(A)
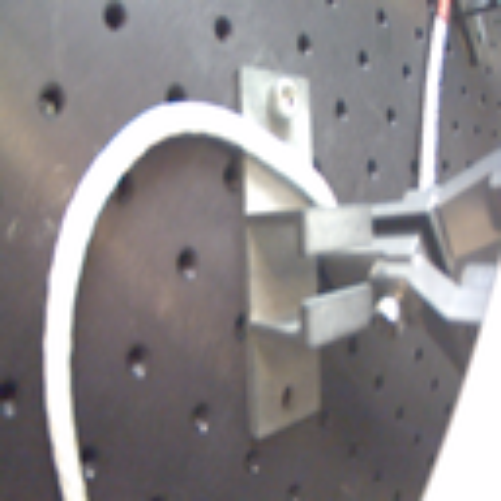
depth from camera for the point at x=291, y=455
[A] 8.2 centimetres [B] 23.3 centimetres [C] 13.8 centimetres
C
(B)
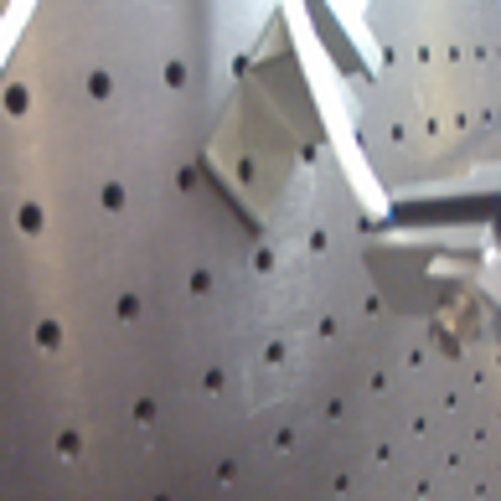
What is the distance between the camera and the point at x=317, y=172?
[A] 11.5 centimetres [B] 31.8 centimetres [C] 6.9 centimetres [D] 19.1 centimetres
D
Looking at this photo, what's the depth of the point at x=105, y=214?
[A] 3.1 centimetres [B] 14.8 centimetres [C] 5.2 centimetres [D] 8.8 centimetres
B
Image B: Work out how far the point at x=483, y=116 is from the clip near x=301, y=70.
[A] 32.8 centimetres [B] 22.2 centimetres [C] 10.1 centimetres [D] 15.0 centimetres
D
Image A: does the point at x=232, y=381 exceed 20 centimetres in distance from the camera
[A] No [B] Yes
A
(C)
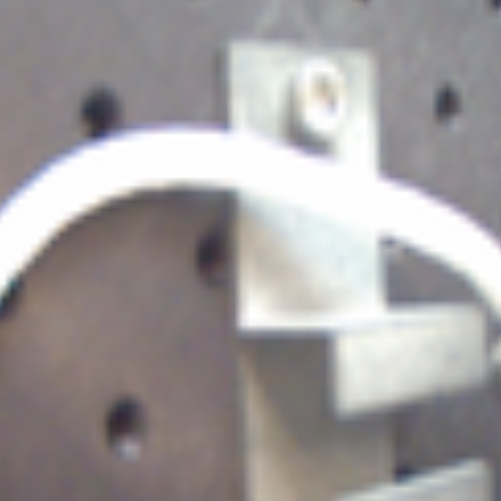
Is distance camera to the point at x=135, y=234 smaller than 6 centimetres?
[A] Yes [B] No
B
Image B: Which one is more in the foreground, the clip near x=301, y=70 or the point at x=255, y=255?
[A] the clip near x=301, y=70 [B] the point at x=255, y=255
A
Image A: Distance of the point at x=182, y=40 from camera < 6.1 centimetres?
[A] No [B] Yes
A
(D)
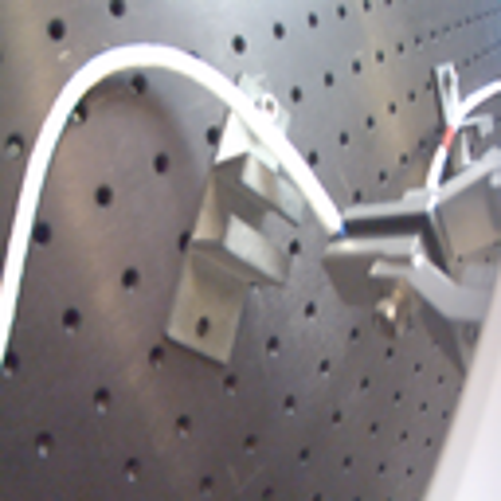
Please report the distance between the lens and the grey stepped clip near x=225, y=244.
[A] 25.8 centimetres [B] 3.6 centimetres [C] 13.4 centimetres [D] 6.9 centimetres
C
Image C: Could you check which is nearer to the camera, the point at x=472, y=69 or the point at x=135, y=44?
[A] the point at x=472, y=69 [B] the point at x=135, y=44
B
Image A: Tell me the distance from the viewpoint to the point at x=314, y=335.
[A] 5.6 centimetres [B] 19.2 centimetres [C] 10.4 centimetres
C
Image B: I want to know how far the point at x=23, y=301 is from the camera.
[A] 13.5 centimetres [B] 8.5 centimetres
A
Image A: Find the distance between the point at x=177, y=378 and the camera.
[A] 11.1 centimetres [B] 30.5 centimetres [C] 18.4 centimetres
A
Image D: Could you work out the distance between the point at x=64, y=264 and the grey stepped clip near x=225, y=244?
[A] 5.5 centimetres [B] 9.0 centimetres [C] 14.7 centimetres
A
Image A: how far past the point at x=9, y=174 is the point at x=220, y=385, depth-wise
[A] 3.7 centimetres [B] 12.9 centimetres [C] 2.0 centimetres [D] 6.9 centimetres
A
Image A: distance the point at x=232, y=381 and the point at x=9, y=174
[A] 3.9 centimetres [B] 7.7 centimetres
B
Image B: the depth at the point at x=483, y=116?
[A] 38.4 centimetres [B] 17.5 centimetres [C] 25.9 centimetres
C
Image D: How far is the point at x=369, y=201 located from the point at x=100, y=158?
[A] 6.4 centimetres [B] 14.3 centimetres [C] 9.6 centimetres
B
